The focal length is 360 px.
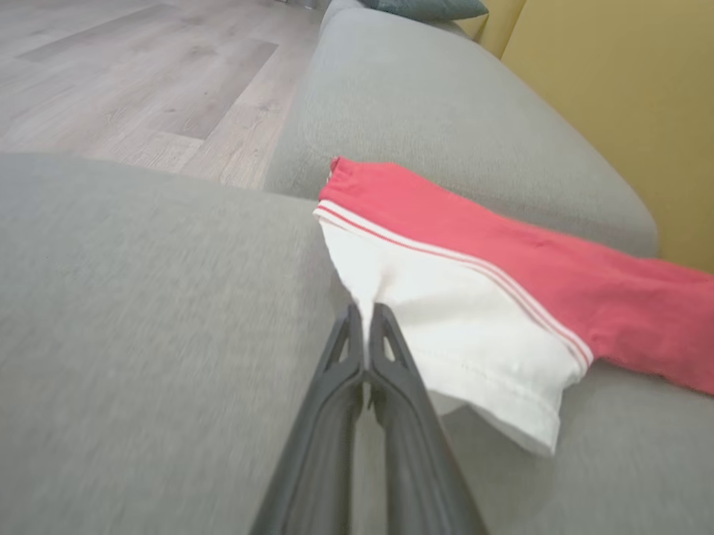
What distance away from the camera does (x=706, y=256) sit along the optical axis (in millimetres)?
486

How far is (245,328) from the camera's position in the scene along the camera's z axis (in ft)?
0.561

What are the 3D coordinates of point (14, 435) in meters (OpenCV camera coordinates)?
(-0.118, 0.058, 0.119)

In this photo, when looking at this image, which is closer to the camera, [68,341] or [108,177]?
[68,341]

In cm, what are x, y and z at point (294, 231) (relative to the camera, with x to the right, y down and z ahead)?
(-4.1, -2.4, 24.3)

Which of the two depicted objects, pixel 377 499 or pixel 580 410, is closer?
pixel 377 499

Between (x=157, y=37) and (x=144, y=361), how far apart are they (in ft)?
6.430

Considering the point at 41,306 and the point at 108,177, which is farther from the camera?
the point at 108,177

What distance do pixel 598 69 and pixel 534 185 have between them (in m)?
0.534

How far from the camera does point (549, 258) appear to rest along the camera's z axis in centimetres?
20.6

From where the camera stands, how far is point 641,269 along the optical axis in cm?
21.5

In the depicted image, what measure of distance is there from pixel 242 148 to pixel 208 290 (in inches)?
38.65

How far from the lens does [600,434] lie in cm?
16.3

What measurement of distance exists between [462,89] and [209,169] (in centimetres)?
64.1

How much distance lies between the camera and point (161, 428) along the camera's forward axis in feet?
0.429

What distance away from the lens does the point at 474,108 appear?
0.563m

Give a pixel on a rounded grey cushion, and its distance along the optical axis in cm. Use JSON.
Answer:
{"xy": [439, 97], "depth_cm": 56.6}

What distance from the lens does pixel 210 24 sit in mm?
1953
